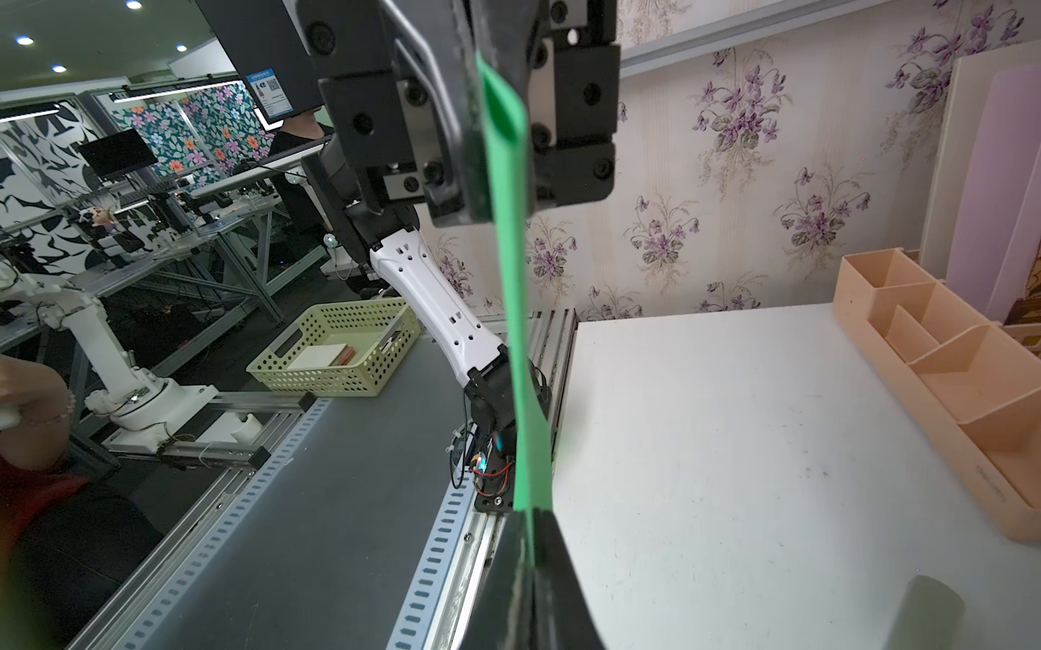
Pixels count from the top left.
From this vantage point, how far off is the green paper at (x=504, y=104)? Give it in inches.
The green paper at (x=504, y=104) sits about 2.7 inches away.
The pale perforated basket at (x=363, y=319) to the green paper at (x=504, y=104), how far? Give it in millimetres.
Around 874 millimetres, point to point.
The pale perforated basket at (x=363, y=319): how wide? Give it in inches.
Something like 12.5 inches.
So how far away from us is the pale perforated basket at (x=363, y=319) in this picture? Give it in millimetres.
Approximately 857 millimetres.
